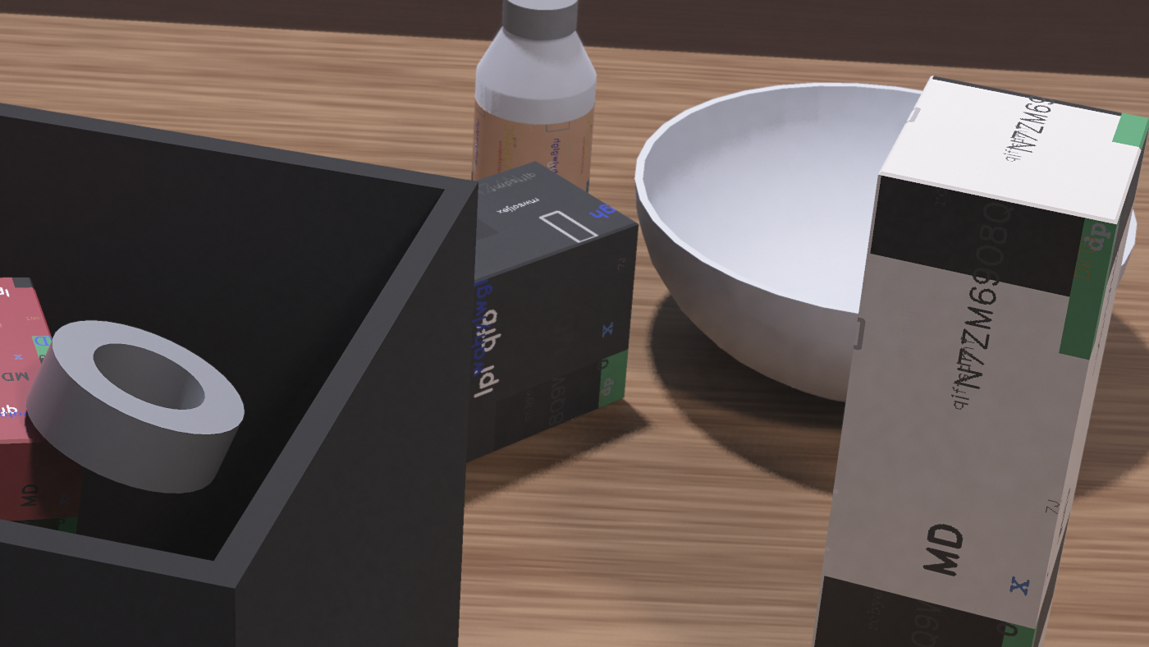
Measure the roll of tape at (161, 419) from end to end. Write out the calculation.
Actual span ≈ 5.3 cm
Edges: (41, 366), (227, 448)
Apparent span = sqrt((227 - 41)^2 + (448 - 366)^2) = 203 px
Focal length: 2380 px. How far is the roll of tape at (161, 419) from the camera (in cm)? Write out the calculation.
Distance from the camera = focal length * actual span / apparent span = 2380 * 5.3 / 203 = 62.1 cm
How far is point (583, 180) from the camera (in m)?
0.978
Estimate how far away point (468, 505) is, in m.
0.838
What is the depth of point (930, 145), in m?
0.653
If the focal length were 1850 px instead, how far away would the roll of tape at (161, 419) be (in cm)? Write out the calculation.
Distance from the camera = focal length * actual span / apparent span = 1850 * 5.3 / 203 = 48.3 cm
